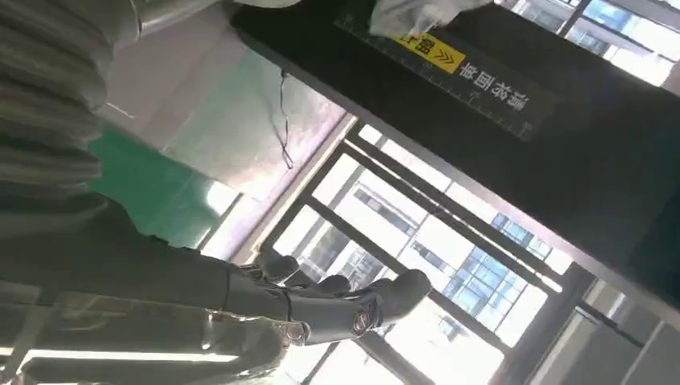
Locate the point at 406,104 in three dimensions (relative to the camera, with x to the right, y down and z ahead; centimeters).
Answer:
(5.7, -7.8, 30.0)

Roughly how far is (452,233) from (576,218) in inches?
102.65

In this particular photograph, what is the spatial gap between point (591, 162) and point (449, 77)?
0.131 metres

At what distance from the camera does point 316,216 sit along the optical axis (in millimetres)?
2903

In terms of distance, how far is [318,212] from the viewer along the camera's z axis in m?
2.902

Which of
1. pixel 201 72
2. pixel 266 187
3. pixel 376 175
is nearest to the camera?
pixel 201 72

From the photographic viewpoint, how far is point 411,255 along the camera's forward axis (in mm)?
2782

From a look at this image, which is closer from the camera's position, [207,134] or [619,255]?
[619,255]

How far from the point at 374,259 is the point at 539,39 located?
256.9 cm

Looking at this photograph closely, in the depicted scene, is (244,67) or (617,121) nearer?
(617,121)

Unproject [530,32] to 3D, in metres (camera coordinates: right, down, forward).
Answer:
(0.163, -0.139, 0.295)

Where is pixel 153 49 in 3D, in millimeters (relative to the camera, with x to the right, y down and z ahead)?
(-161, -125, 296)

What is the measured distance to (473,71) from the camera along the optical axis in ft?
0.971

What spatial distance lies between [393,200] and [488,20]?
2.561 meters

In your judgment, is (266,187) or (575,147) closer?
(575,147)

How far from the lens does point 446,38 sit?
30.5 cm

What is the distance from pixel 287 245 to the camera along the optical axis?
2882mm

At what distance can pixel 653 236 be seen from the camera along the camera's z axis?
0.252 meters

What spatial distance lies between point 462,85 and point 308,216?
2651 millimetres

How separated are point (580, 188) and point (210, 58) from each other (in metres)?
0.363

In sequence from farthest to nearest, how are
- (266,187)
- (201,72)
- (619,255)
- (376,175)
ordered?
(376,175)
(266,187)
(201,72)
(619,255)

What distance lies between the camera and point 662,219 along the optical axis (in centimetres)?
25.3

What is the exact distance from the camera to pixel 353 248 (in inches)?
111.06
